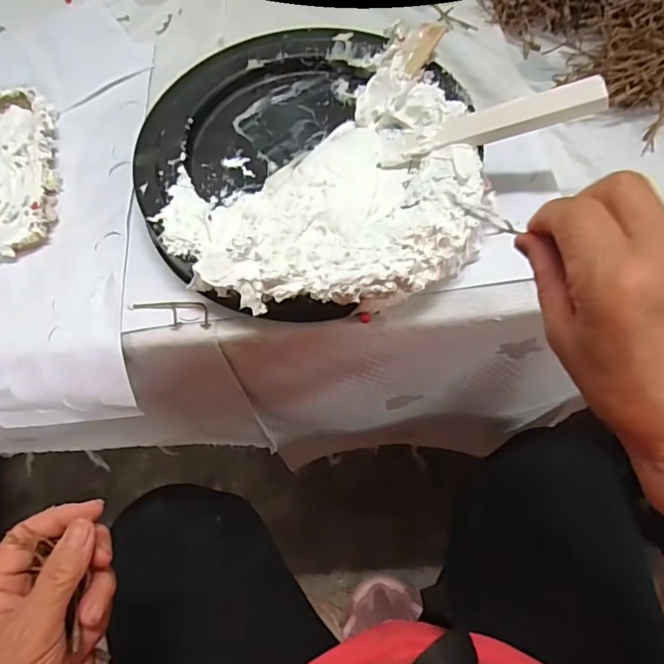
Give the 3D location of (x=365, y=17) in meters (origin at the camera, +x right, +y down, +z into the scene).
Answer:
(0.036, -0.341, 0.524)

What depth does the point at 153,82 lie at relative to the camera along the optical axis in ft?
1.585

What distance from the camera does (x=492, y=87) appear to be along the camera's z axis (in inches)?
17.80

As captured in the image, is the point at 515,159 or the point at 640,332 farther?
the point at 515,159

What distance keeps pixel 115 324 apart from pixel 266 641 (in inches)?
12.82

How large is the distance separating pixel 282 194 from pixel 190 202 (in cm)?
7.1

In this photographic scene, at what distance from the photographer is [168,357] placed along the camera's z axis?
38.4 centimetres

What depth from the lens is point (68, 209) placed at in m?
0.426

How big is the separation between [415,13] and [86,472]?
40.65 inches

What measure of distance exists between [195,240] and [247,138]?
0.122 meters

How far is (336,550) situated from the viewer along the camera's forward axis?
3.169 ft

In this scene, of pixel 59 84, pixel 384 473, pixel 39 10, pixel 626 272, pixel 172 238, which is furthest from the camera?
pixel 384 473

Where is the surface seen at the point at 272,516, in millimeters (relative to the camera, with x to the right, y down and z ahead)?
(-124, 385, 1013)

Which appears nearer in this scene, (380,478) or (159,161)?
(159,161)

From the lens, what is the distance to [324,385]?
455 mm

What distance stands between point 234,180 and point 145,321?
0.442 ft

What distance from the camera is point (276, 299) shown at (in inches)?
13.13

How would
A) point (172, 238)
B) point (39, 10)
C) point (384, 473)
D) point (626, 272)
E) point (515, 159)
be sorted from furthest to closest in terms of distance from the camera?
point (384, 473), point (39, 10), point (515, 159), point (172, 238), point (626, 272)

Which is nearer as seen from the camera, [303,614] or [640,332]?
[640,332]

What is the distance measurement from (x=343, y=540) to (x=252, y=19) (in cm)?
88.3

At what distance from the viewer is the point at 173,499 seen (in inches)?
20.63

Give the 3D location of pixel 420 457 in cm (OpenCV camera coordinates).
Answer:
(14.1, 20.0, 77.0)

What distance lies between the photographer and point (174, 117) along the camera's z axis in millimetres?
410
